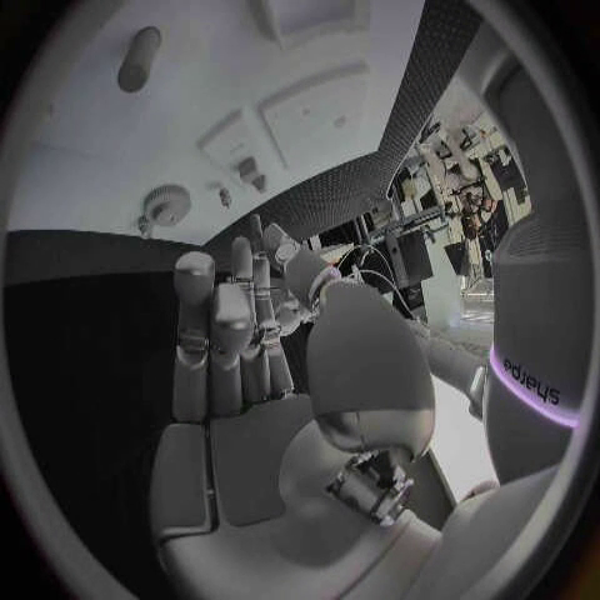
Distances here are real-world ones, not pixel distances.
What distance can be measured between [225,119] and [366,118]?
0.17 m

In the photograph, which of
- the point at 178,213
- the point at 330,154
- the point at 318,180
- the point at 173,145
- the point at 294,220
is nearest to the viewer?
the point at 173,145

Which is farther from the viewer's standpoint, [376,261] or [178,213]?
[376,261]

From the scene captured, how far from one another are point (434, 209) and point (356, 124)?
117.6 centimetres

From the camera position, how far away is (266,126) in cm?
13.7

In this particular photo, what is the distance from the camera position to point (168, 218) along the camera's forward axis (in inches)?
6.45

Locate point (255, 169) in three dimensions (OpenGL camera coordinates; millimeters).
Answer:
(-45, 116, -166)

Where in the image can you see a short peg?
[140,56]

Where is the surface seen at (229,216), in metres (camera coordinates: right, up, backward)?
(-0.119, 0.118, -0.277)

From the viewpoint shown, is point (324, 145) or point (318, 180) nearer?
point (324, 145)

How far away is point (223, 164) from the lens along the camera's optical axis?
15.8 cm

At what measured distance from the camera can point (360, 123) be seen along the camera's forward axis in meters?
0.16

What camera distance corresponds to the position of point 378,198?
0.47 metres

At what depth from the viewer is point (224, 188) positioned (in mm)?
198

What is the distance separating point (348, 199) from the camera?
16.14 inches

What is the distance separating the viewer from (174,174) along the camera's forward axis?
0.445ft

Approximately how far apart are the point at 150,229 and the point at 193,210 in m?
0.07

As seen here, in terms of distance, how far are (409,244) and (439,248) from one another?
230.3 cm
